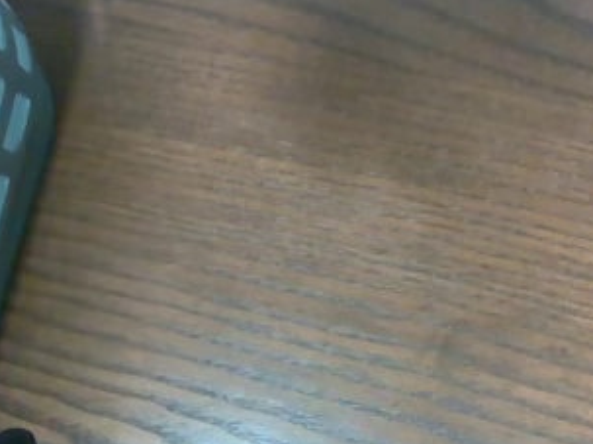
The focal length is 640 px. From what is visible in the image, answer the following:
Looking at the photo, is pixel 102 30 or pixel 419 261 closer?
pixel 419 261

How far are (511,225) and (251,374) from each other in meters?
0.132

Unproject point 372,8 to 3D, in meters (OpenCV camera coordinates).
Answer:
(0.035, -0.097, 0.290)

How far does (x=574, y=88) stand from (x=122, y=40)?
0.206 meters

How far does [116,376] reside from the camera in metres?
0.283

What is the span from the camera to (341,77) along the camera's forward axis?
0.944 ft

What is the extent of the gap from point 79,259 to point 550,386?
0.706ft

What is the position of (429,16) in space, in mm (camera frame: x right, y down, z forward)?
(61, -93, 287)

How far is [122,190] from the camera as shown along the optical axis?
0.291 meters

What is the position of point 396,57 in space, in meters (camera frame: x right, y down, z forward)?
(0.045, -0.074, 0.286)

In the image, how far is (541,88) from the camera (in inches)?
10.99

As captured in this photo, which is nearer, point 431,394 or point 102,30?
point 431,394

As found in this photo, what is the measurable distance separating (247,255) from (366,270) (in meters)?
0.053

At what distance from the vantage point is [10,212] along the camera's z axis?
26.1cm

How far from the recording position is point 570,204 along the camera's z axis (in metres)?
0.273

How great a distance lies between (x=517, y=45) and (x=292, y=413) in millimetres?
192

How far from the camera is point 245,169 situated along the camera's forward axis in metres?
0.287

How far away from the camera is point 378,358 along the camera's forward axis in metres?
0.274

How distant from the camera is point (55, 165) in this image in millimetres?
295

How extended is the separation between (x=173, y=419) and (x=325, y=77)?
16.6 centimetres
